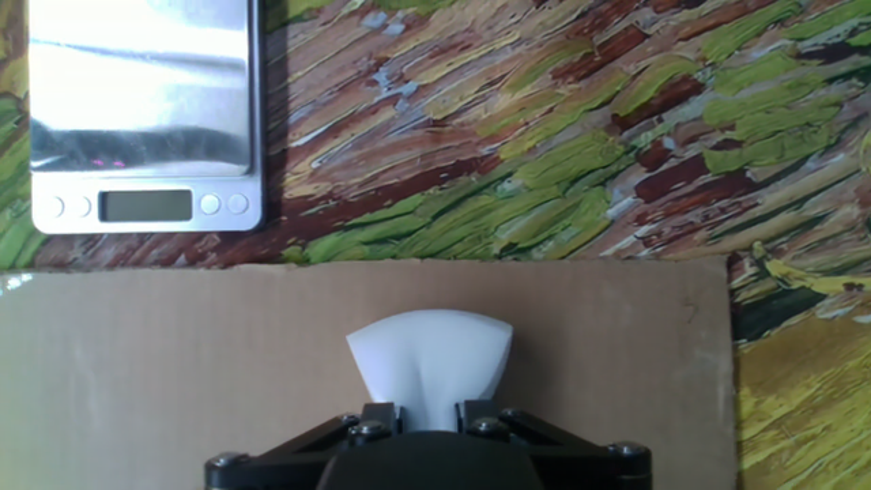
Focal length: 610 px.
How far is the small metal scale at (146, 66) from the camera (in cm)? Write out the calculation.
Real size ≈ 10.4 cm
Edges: (31, 117), (261, 117)
Apparent size = 261 − 31 = 230 px
Distance = focal length × real size / apparent size = 610 × 10.4 / 230 = 27.6 cm
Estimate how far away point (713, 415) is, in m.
0.28
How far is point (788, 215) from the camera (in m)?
0.28
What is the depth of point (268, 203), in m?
0.29
